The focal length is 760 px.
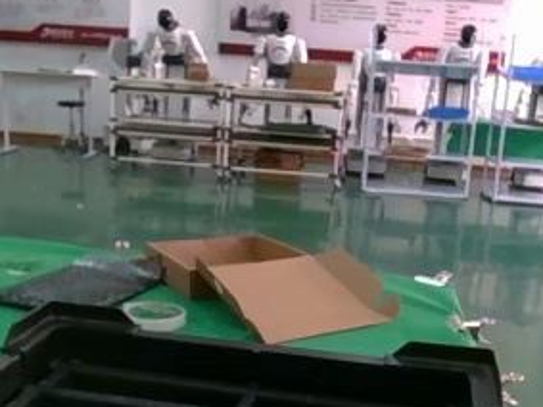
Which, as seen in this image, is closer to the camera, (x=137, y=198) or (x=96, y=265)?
(x=96, y=265)

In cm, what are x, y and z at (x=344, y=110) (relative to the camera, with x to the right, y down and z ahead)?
(66.2, -82.8, 697.1)

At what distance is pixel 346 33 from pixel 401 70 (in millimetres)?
960

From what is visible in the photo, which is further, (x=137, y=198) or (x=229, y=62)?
(x=229, y=62)

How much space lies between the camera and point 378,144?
7.299m

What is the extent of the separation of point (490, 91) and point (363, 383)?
739.5cm

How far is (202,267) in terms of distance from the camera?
1170 mm

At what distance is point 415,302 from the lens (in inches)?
49.91

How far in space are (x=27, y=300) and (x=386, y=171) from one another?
6.377 m

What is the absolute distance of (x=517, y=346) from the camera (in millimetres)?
3777

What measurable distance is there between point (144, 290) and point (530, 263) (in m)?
4.366

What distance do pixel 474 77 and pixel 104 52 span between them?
3.631 m

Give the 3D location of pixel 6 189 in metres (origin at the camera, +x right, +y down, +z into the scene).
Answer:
(-2.014, -0.102, 5.796)

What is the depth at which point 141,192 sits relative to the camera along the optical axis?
604.2 cm

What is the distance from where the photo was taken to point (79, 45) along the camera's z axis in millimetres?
7795

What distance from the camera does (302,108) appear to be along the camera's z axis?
721.3 cm

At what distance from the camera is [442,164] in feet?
23.439

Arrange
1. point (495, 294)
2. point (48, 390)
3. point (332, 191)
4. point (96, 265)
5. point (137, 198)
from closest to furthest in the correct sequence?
point (48, 390) < point (96, 265) < point (495, 294) < point (137, 198) < point (332, 191)

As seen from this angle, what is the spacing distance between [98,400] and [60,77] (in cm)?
754.3

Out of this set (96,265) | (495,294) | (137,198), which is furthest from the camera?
(137,198)

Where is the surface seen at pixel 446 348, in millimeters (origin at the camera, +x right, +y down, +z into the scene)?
(129, 107, 548)

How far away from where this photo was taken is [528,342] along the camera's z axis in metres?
3.853

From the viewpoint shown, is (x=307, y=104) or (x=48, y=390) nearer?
(x=48, y=390)
